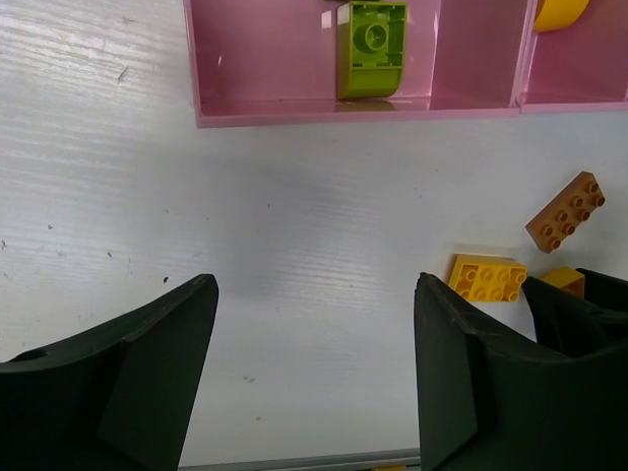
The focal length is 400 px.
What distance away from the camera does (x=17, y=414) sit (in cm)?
6.0

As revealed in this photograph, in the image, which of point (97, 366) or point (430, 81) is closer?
point (97, 366)

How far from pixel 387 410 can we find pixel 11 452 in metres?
0.326

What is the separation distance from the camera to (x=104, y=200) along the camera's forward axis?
0.719ft

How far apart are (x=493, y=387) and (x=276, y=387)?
0.256 meters

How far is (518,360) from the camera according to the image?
0.065 meters

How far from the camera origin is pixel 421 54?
23.9 cm

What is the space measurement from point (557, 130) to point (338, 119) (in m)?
0.213

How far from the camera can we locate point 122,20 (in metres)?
0.193

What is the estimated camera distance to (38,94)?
194mm

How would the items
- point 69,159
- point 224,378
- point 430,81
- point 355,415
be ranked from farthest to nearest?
1. point 355,415
2. point 224,378
3. point 430,81
4. point 69,159

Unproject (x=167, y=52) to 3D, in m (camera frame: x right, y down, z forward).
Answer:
(-0.075, -0.093, 0.204)

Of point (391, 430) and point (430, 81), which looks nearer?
point (430, 81)

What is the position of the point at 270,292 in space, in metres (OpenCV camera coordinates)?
(-0.029, 0.039, 0.269)

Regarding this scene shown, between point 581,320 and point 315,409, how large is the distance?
0.207 m

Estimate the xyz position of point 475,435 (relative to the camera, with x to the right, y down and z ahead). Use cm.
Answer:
(3.1, 3.8, 7.5)

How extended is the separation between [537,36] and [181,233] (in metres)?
0.259

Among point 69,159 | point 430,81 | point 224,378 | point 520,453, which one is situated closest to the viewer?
point 520,453

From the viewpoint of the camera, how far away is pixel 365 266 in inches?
11.20

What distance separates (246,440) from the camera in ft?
1.017

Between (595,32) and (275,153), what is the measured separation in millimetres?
193

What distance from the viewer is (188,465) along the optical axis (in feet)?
0.992

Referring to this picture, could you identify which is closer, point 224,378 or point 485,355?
point 485,355
